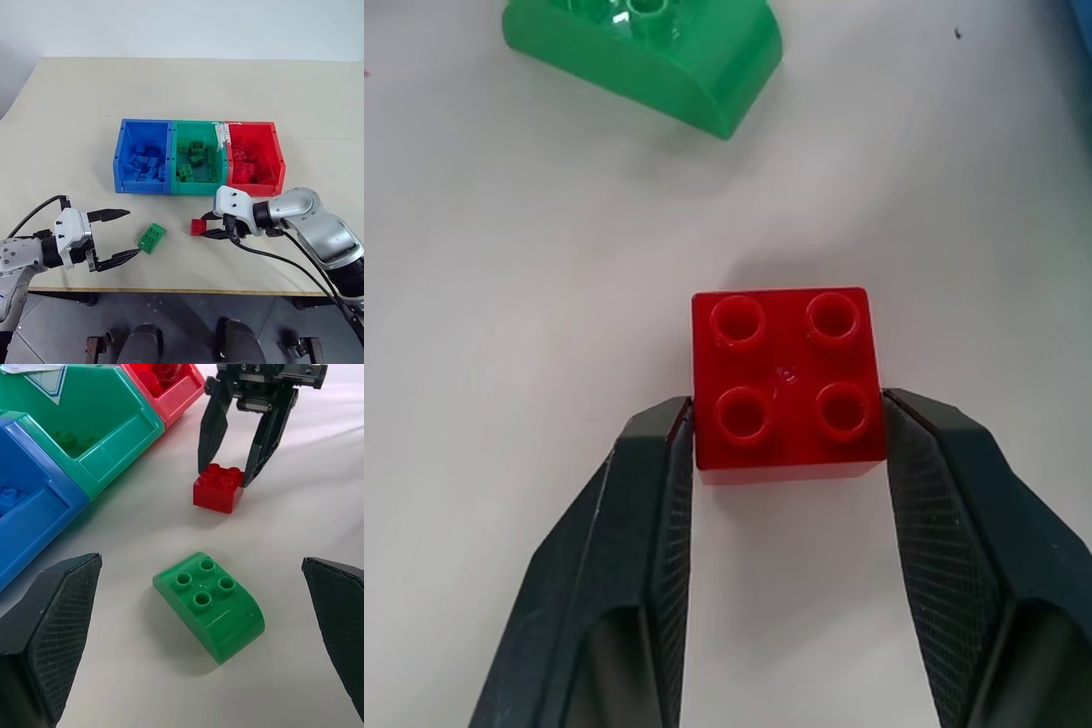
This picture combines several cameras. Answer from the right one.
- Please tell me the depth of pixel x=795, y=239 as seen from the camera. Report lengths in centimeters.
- Somewhere near 13.4 cm.
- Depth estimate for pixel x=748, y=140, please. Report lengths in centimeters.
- Estimated at 14.1 cm.
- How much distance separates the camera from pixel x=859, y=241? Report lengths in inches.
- 5.2 in.
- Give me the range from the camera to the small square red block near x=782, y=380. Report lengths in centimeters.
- It's about 9.6 cm away.
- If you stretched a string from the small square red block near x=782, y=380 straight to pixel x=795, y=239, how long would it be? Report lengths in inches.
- About 1.9 in, straight-line.
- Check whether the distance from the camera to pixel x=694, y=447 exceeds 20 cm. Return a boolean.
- False
